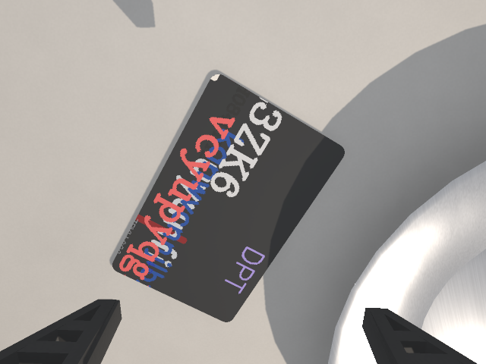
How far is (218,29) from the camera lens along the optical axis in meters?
0.117

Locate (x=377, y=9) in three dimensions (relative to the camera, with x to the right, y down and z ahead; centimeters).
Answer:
(4.3, -5.5, 11.6)

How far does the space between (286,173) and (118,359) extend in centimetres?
10.9

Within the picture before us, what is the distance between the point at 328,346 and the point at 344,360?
18mm

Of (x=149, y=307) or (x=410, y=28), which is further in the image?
(x=149, y=307)

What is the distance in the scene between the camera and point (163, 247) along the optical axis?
0.460 feet

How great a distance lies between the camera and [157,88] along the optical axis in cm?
12.3

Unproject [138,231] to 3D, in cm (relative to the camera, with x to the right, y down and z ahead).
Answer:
(-4.0, 1.9, 13.8)

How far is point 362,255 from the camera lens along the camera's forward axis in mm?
143

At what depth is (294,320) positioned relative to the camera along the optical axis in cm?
15.2

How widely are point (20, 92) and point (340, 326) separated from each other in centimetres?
13.9

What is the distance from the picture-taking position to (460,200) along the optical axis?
12.0 cm

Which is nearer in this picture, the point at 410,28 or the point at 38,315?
the point at 410,28

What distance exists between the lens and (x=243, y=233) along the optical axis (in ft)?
0.455

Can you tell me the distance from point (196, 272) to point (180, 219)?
2.3 centimetres

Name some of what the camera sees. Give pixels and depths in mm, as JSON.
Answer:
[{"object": "card", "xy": [226, 200], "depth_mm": 135}]

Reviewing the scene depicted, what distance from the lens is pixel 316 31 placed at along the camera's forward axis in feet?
0.386
